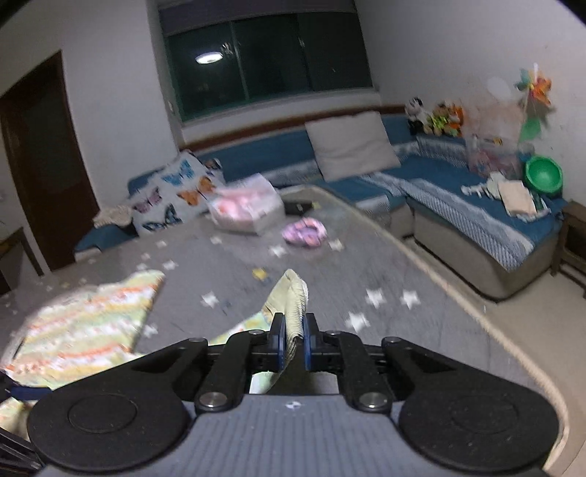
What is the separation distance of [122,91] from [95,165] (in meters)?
0.622

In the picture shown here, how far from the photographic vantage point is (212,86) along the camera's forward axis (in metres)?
2.227

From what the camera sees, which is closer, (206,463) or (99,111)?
(206,463)

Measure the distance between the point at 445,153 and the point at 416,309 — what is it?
1.900 metres

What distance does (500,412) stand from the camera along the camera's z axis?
0.130 feet

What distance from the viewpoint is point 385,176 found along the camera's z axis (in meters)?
1.712

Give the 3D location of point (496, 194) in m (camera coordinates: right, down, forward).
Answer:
(1.029, -0.302, 1.076)

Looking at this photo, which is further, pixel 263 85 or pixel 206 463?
pixel 263 85

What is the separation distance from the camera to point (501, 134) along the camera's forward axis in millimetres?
1286

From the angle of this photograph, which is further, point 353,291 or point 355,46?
point 355,46

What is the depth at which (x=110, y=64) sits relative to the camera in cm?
134.8

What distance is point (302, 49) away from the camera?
225.0cm

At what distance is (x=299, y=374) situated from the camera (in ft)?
0.673

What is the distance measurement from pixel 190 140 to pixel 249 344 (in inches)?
99.78

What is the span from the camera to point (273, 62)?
7.438 feet

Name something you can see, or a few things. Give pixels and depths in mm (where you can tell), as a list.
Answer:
- green bowl (544,175)
- blue sofa (458,206): 1132 mm

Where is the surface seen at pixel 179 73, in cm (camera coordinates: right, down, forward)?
(-111.5, -175.5, 206.4)

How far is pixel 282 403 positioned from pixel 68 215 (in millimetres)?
2733
